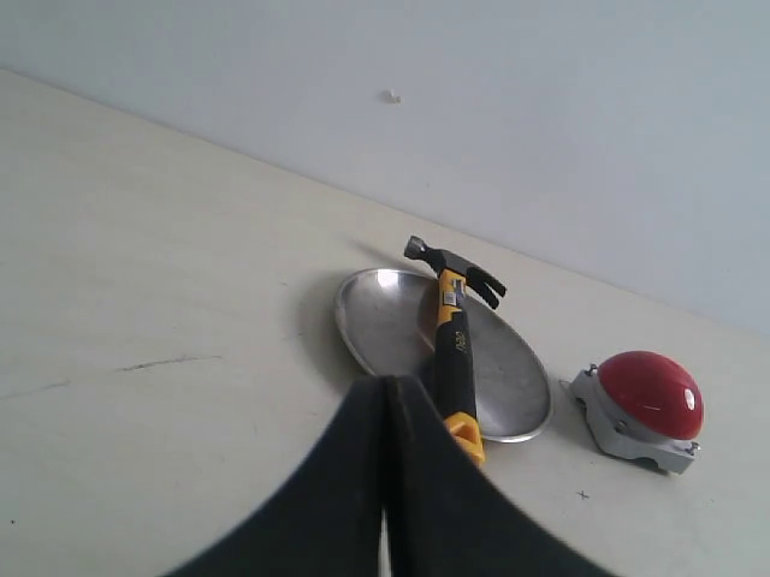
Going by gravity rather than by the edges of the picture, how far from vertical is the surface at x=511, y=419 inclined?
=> 74 degrees
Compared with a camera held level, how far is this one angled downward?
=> 29 degrees
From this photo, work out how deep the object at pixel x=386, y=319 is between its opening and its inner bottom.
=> 14 mm
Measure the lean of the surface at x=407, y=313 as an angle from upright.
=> 83 degrees
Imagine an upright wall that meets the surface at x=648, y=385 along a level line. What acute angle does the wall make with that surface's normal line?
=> 39 degrees
